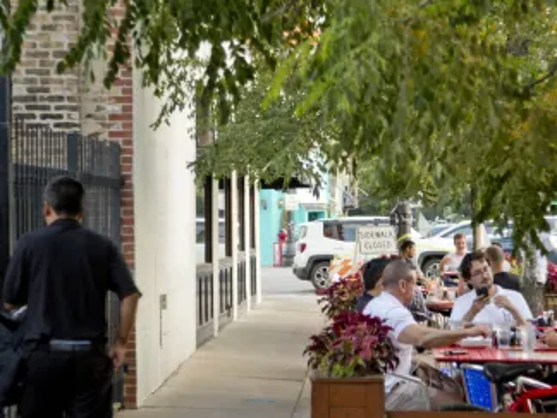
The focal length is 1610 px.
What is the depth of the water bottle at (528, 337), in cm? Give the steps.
Opposite edges: (526, 323), (529, 352)
Physical span: about 20.2 cm
Span in the image = sqrt((529 - 526)^2 + (352 - 323)^2) = 29 px
Depth = focal length * physical span / span in the image = 1610 * 20.2 / 29 = 1121.4 cm
